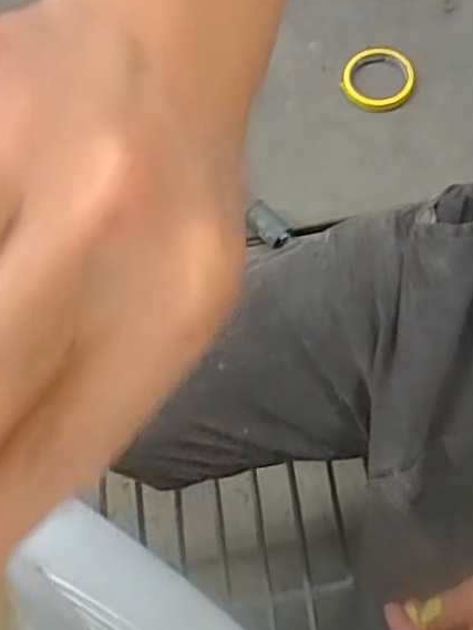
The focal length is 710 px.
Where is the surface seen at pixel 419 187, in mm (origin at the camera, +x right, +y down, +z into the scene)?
(225, -157, 847)

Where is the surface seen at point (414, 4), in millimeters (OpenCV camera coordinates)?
(254, -443, 947)

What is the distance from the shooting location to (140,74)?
143mm

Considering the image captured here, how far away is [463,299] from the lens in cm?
46.6

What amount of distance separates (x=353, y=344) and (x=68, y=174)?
43.8cm

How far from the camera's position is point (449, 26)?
0.940 m

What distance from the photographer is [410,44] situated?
93.3cm

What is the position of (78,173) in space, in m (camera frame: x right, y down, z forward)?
(-0.027, -0.024, 0.122)

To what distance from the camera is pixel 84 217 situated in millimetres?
120

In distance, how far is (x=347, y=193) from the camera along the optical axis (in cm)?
84.6

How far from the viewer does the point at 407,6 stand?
3.104 ft

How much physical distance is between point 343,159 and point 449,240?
39.3 cm

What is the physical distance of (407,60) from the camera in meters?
0.918

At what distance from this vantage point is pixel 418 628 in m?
0.498

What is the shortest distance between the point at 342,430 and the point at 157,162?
0.447 m
